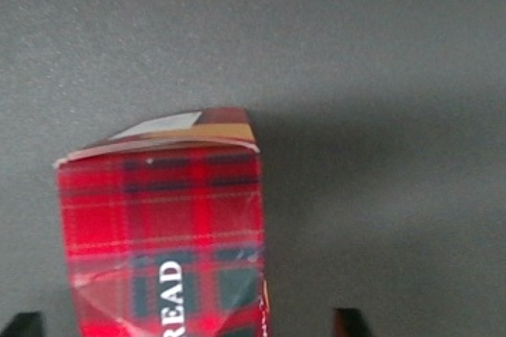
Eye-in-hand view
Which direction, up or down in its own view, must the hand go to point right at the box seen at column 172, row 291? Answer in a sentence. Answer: In image space, the end effector points at the box seen at column 172, row 291 after moving up.
